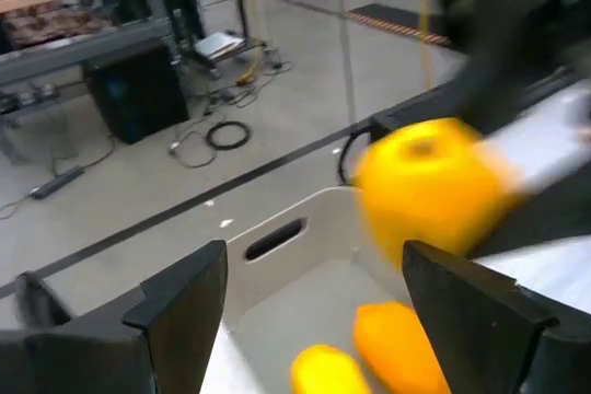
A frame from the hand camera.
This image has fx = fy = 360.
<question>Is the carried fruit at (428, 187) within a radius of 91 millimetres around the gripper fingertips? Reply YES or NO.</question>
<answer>YES</answer>
